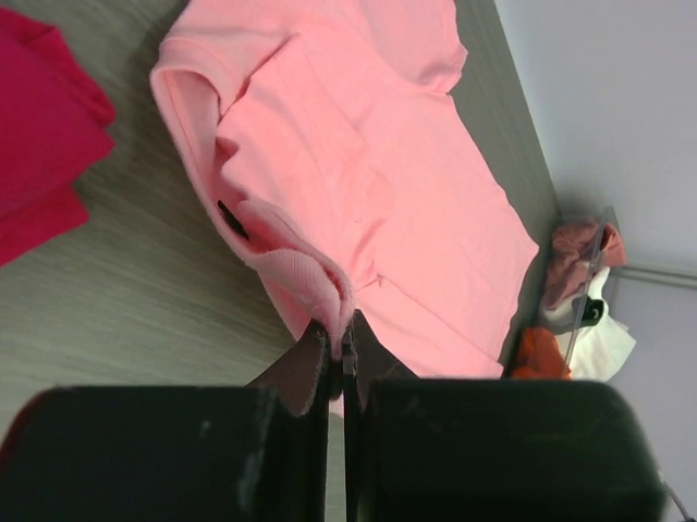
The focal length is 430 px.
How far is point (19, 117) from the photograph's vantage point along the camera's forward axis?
14.5 centimetres

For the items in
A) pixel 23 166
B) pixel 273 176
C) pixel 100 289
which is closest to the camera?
pixel 23 166

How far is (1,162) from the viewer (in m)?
0.144

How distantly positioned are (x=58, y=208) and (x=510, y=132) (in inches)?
20.60

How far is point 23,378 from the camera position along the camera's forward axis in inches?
7.43

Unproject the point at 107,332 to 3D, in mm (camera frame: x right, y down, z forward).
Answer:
(-122, 35, 213)

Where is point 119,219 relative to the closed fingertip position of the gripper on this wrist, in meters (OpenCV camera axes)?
(-0.110, -0.040, 0.060)

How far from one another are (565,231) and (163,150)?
713 millimetres

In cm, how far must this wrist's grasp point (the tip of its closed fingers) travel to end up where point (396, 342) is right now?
27.5

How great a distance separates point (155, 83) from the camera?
196 mm

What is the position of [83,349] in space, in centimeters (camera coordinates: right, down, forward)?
(-12.9, 4.2, 20.6)

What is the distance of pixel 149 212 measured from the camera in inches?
8.65

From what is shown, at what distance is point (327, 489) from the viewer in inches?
2.79

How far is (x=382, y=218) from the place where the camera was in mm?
365

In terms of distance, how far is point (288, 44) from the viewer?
261 millimetres

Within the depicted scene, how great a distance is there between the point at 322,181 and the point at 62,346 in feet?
0.595

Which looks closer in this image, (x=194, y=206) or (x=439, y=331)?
(x=194, y=206)

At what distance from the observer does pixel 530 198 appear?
0.654m

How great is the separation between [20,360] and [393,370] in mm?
184

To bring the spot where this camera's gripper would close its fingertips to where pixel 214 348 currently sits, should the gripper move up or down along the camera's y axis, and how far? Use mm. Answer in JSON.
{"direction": "down", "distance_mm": 34}

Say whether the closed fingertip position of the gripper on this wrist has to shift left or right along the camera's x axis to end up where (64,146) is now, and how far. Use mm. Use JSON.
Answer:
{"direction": "left", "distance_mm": 103}

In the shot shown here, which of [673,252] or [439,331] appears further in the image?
[673,252]

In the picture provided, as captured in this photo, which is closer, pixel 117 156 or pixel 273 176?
pixel 117 156

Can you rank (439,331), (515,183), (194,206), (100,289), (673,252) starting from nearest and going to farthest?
(100,289)
(194,206)
(439,331)
(515,183)
(673,252)

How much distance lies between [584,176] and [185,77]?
675 mm

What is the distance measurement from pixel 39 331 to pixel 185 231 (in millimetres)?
83

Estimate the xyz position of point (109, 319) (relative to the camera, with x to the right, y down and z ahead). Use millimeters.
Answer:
(-120, 28, 213)
